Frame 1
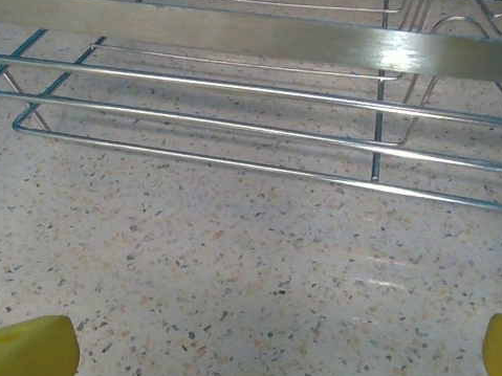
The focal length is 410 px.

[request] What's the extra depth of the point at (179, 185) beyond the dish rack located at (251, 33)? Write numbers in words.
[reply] three inches
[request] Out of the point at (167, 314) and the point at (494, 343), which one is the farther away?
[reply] the point at (167, 314)
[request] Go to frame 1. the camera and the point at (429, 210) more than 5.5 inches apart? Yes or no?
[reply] yes
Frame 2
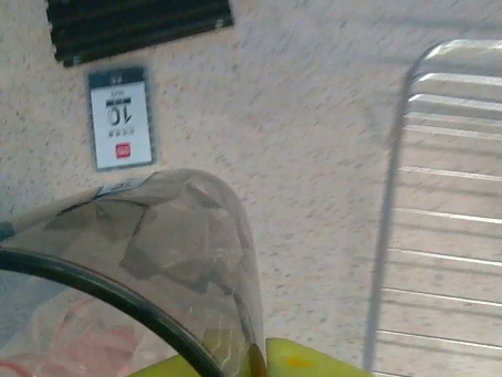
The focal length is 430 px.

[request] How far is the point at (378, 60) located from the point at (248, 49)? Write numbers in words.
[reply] four inches
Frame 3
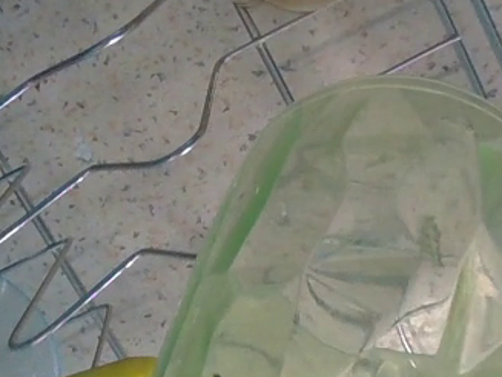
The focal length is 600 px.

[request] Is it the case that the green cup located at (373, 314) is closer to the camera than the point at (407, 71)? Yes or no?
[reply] yes
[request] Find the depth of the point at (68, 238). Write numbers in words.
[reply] eleven inches
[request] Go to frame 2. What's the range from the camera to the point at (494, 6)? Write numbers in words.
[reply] fourteen inches
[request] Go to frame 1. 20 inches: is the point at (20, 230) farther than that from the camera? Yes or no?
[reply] no
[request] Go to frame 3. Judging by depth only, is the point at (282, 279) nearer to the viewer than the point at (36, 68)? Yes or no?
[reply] yes
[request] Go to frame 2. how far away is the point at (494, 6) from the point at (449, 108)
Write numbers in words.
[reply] four inches
